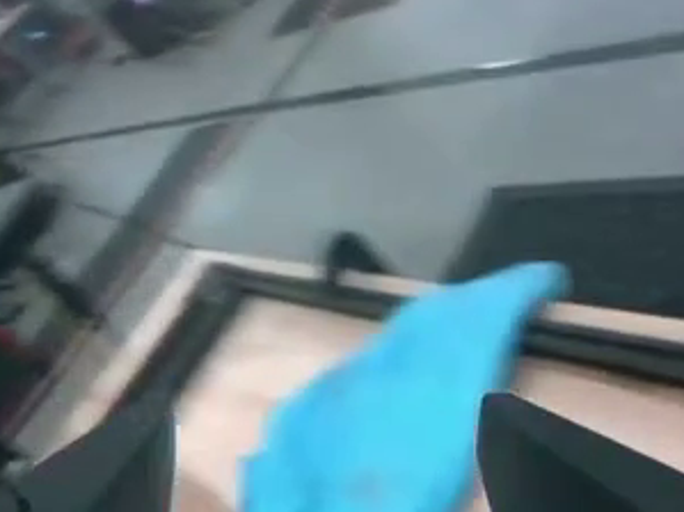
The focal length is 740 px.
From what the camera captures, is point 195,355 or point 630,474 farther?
point 195,355

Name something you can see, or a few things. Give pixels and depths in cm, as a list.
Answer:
- blue towel (380, 446): 52.8 cm

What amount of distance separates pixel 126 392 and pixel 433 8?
8.149 ft

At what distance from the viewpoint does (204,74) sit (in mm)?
3988

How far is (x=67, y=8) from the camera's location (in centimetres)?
418.7

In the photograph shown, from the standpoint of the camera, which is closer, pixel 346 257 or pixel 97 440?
pixel 97 440

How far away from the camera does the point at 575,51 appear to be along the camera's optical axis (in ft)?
7.170

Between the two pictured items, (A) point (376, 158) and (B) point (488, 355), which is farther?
(A) point (376, 158)

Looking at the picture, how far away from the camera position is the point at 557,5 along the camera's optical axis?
7.914 feet

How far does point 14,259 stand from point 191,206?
1.970 meters

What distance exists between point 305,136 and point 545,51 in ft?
3.089

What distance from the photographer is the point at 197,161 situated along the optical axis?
3292mm

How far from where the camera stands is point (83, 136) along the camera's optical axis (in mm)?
4405

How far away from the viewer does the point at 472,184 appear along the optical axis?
2.062m

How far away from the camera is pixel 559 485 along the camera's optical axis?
0.085m

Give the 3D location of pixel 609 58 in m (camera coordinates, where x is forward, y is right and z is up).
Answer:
(2.094, 0.702, 0.524)

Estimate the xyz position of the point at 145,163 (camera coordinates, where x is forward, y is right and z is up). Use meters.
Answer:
(3.623, -0.985, 0.459)

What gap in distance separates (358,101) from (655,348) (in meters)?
2.415
